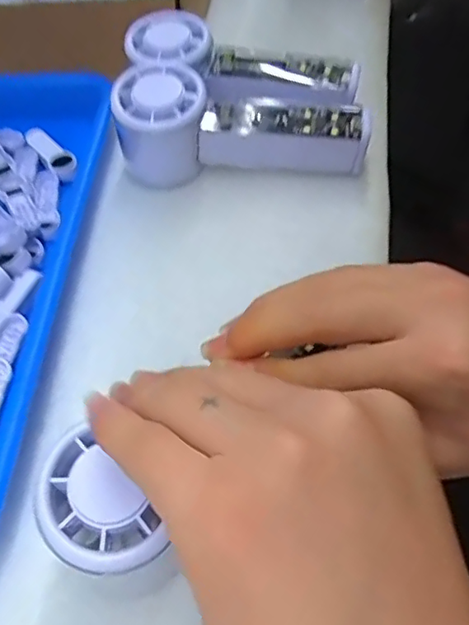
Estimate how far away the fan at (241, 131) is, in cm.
36.0
